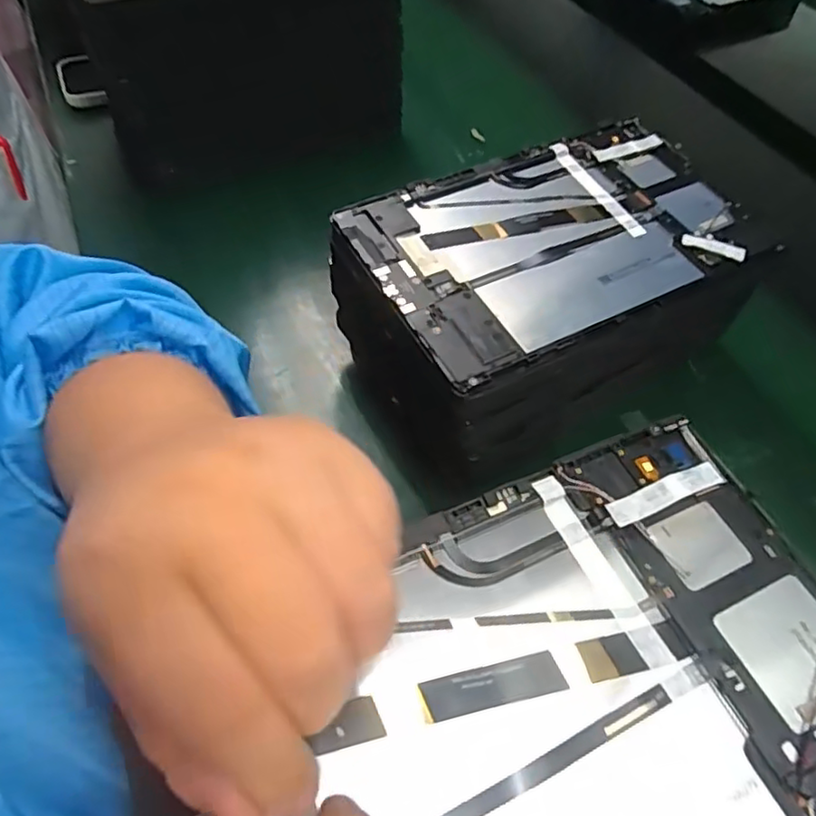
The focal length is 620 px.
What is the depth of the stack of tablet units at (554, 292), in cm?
40.6
